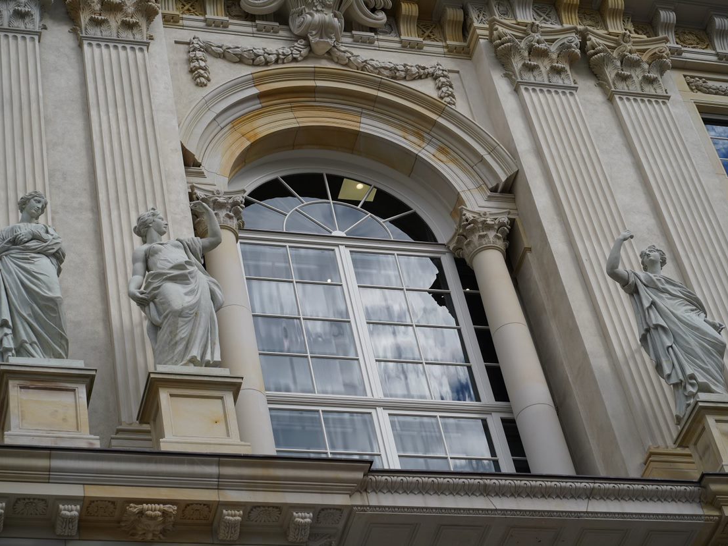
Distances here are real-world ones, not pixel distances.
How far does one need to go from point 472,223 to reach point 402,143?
1.40 m

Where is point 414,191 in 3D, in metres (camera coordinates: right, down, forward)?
(0.57, -0.94, 16.96)

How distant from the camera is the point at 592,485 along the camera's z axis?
11.8 m

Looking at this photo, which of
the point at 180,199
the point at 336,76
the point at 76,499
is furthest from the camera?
the point at 336,76

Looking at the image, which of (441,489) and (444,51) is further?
(444,51)

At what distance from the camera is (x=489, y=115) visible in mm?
17160

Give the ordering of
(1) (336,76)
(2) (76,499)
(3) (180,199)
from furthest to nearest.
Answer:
(1) (336,76)
(3) (180,199)
(2) (76,499)

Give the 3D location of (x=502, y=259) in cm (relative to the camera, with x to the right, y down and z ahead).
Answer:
(148, -14, 1582)

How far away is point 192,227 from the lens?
46.2 ft

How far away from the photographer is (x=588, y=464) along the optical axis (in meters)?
14.1

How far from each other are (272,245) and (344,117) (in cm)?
195

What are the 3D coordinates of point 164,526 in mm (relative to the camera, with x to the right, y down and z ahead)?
(-1443, 1834, 10716)

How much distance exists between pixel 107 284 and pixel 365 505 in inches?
135

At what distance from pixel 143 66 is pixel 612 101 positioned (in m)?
5.60

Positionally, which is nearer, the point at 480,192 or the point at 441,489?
the point at 441,489

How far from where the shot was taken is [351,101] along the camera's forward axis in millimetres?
16924

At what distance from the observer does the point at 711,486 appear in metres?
12.0

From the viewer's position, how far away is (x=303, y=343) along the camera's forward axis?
14.7 meters

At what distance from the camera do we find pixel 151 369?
40.6 ft

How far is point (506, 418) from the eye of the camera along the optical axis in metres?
14.8

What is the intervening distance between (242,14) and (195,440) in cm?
738

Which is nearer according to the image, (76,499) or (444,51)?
(76,499)

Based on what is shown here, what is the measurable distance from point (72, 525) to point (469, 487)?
304cm
